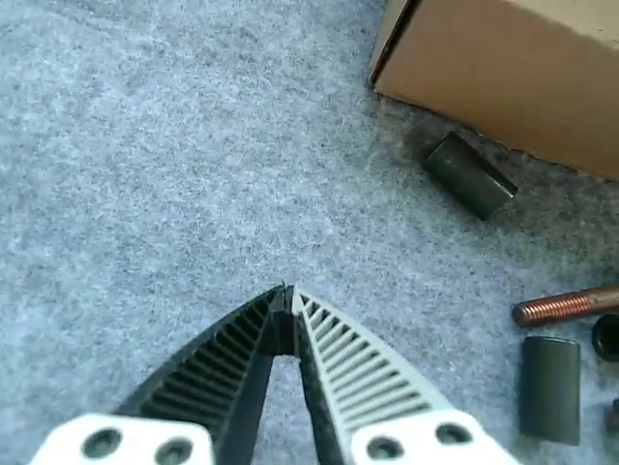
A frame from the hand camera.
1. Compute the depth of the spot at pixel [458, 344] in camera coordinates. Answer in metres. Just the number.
0.159
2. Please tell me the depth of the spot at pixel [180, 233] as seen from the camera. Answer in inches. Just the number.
6.0
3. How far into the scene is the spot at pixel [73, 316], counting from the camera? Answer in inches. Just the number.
5.5
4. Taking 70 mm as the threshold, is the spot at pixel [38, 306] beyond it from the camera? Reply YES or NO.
YES
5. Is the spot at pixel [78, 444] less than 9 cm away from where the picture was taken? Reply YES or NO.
YES
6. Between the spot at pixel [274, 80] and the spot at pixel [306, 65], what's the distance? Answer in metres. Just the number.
0.016
